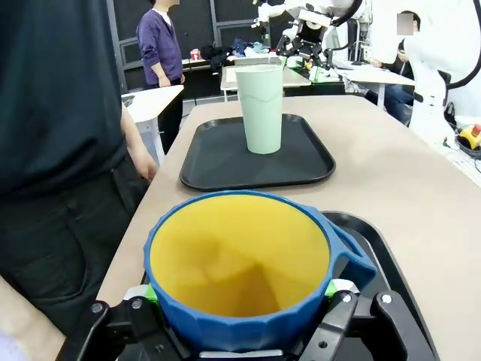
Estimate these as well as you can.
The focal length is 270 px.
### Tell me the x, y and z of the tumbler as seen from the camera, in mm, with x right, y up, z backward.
38, 134, -471

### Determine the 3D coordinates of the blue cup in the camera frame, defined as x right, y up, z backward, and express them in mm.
0, -44, -148

